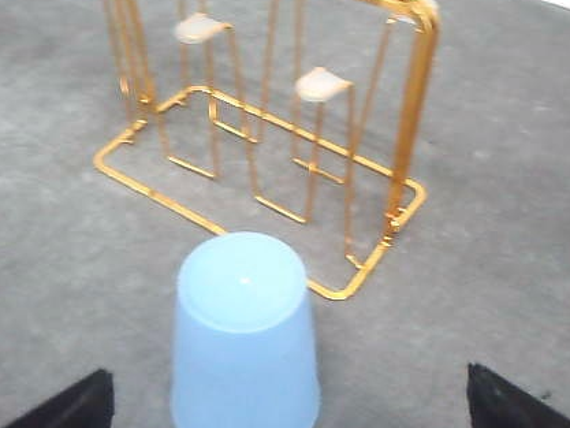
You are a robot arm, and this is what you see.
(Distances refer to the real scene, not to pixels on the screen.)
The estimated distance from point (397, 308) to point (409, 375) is 0.048 meters.
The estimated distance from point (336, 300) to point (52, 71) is 0.347 meters.
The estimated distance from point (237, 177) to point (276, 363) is 0.225 meters.
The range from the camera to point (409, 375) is 0.357 meters.
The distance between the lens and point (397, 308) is 0.390 meters.
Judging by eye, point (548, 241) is 0.432 meters from the camera.
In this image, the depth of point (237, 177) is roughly 0.473 meters.
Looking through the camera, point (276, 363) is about 0.271 meters away.
